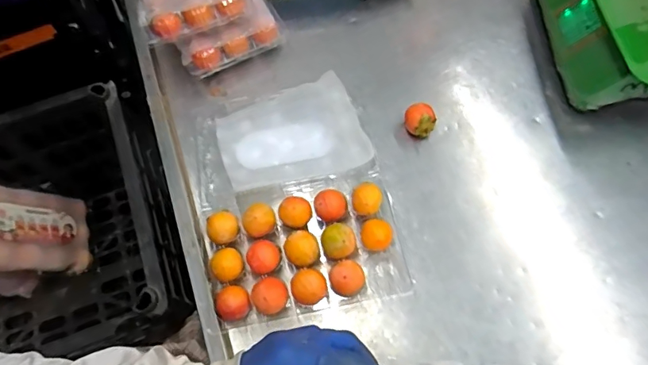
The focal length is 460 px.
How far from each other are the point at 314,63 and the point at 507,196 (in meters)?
0.323

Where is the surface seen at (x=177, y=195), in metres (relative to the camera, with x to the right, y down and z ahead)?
(-0.187, 0.017, 0.590)

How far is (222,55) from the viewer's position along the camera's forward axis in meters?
0.658

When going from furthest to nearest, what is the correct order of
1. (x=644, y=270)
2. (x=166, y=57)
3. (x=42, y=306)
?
(x=42, y=306) > (x=166, y=57) > (x=644, y=270)

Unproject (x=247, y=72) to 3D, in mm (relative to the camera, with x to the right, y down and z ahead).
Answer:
(-113, -162, 684)

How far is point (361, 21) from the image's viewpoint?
2.320 feet

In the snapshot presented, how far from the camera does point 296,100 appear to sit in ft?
2.095

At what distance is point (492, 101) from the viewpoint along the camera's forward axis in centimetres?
63.8

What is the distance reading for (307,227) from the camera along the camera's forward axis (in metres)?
0.555

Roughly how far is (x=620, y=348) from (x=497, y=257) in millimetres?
156

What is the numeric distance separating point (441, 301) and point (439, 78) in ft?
1.035

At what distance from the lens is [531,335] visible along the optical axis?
0.520m

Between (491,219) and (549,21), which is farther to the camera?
(549,21)

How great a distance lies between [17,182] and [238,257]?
42.9 centimetres

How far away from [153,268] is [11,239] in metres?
0.303

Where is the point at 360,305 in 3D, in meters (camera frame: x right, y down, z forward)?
(0.042, 0.144, 0.541)

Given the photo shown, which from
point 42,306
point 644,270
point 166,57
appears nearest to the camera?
point 644,270

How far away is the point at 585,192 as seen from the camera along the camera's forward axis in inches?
23.07

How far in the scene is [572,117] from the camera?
24.68 inches

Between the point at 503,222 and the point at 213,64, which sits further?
the point at 213,64

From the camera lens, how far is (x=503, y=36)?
2.290 feet

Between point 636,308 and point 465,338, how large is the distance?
0.642 feet
